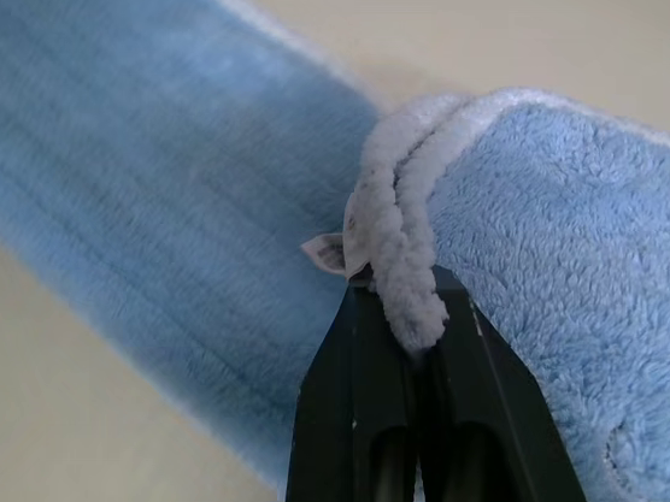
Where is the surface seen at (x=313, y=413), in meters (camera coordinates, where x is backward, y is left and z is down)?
(-0.060, 0.003, 0.021)

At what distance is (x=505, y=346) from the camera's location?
0.07m

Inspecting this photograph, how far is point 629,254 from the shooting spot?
98 millimetres

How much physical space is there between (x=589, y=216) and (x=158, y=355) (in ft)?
0.34

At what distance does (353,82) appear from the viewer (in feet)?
0.56

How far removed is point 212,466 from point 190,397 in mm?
16

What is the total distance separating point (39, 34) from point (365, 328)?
15.7 centimetres

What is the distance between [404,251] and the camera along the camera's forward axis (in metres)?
0.07

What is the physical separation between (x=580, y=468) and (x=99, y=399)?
0.10 meters

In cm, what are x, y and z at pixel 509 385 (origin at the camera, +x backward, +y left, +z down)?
(-6.2, -2.3, 1.8)

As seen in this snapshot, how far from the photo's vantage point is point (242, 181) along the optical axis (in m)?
0.14

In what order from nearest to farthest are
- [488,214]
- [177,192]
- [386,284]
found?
[386,284] → [488,214] → [177,192]

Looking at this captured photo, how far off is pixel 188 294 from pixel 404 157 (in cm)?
6.2

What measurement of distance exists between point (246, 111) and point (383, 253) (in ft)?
0.33

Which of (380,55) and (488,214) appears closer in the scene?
(488,214)

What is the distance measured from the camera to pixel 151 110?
0.15 meters

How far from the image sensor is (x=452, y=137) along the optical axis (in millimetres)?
99

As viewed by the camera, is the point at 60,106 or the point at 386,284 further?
the point at 60,106

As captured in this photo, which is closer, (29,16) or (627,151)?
(627,151)

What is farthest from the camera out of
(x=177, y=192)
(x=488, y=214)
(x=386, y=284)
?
(x=177, y=192)

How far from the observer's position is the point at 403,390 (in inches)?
2.39

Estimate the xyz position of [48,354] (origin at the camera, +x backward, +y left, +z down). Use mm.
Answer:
(-116, 69, 25)

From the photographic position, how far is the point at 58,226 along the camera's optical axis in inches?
5.08
